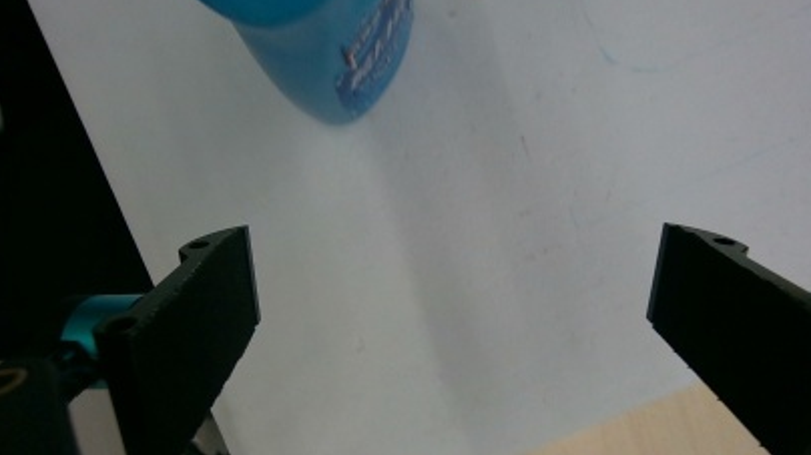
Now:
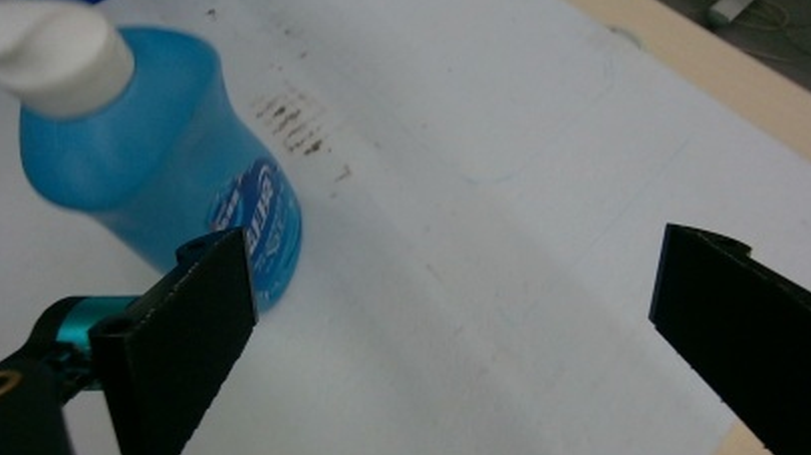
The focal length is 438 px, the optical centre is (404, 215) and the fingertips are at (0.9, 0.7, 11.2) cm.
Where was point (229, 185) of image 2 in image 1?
[377, 5]
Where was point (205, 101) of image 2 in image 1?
out of view
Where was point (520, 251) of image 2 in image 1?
[621, 158]
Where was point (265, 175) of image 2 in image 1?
out of view
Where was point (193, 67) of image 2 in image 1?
out of view
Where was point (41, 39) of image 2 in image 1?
out of view
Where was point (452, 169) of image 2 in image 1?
[594, 34]
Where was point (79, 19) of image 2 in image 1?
out of view
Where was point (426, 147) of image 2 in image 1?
out of view
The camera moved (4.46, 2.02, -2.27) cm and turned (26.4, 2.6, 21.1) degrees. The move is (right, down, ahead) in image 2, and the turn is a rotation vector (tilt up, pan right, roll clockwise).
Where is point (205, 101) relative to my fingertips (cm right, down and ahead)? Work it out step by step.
Same point in image 1: out of view, so can't triangulate
Depth by eye ≈ 17.2 cm
Right of the camera = (x − centre x) × depth ÷ focal length = (205 − 404) × 17.2 ÷ 438 = -7.8 cm
Down from the camera = (y − centre y) × depth ÷ focal length = (101 − 215) × 17.2 ÷ 438 = -4.5 cm
Offset = (right, down, depth) − fingertips = (-7.8, -4.5, 17.2) − (0.9, 0.7, 11.2) = (-8.7, -5.2, 6.0) cm
Would the fingertips close on that exact spot? no
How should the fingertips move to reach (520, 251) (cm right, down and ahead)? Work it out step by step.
Same point in image 1: (621, 158)
Lens distortion: small
Without the rotation = (621, 158) rotated by (-26.4, -2.6, -21.1) degrees = (601, 287)
Shift in x = 601 − 520 = 81 px
Pixels from centre = 601 − 404 = 197 px
Depth = (focal length × move right − pixels from centre × move ahead) ÷ shift = (438 × 4.46 − 197 × (-2.27)) ÷ 81 = (1953.48 − (-447.19)) ÷ 81 = 2400.67 ÷ 81 = 29.6 cm
Right of the camera = (x − centre x) × depth ÷ focal length = (520 − 404) × 29.6 ÷ 438 = 7.8 cm
Down from the camera = (y − centre y) × depth ÷ focal length = (251 − 215) × 29.6 ÷ 438 = 2.4 cm
Offset = (right, down, depth) − fingertips = (7.8, 2.4, 29.6) − (0.9, 0.7, 11.2) = (6.9, 1.7, 18.4) cm
Would the fingertips close on that exact spot? no
